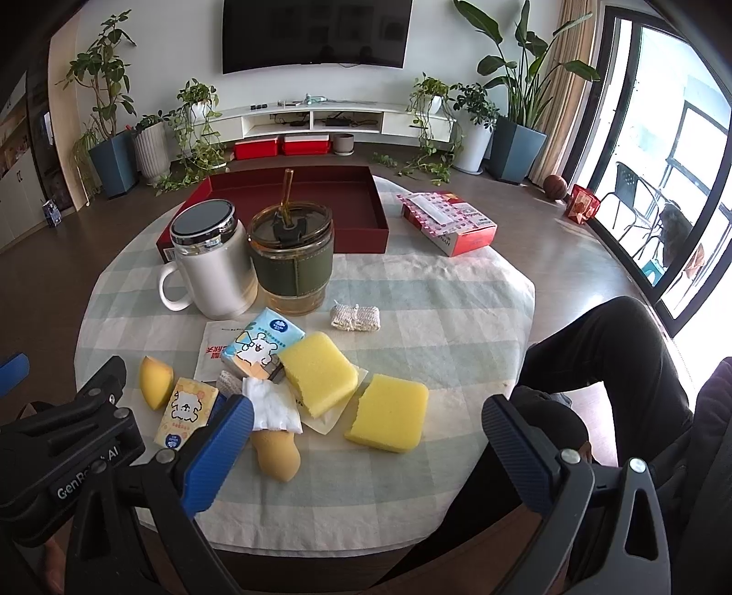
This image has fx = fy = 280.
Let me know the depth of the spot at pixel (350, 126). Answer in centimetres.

The camera is 167.9cm from the spot at pixel (350, 126).

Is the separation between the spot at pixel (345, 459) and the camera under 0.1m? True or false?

false

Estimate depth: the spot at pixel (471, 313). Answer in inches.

About 13.7in from the camera.

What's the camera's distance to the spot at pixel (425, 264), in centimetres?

About 39.9cm.

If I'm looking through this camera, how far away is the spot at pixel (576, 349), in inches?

Estimated at 16.6in.

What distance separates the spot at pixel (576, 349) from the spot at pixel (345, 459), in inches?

About 18.3in apart.

